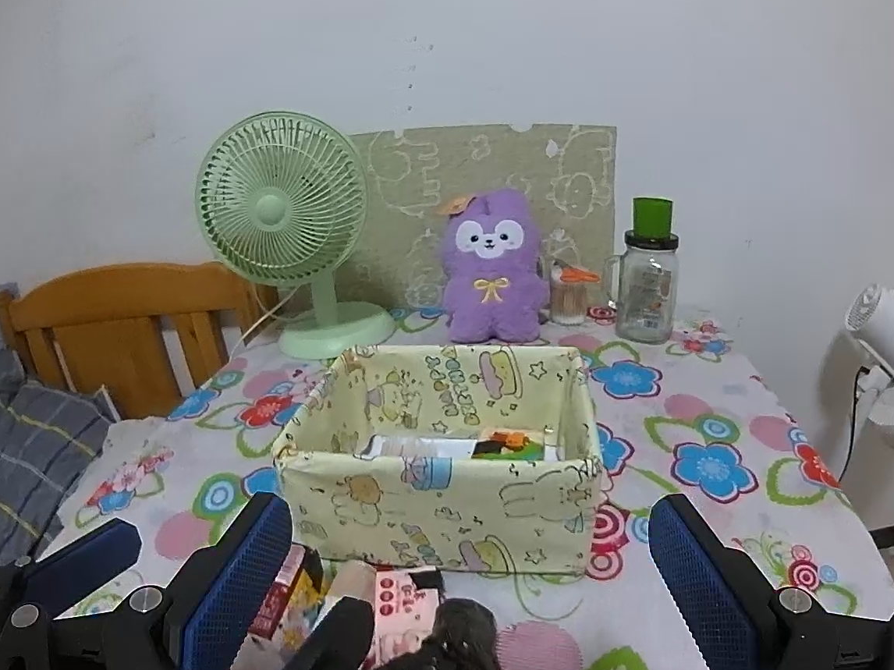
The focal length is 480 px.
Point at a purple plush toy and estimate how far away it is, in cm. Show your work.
Pixel: (496, 292)
Endpoints: (444, 267), (535, 264)
Apparent size = sqrt((535 - 444)**2 + (267 - 264)**2) = 91 px
Physical size ~ 12.2 cm
Distance from the camera = focal length * physical size / apparent size = 480 * 12.2 / 91 = 64.4 cm
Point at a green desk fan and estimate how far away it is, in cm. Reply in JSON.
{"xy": [279, 189], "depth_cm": 47.7}
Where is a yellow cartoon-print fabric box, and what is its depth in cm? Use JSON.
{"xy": [388, 509], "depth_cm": 27.5}
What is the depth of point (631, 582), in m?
0.283
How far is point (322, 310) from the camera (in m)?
0.652
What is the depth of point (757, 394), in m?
0.475
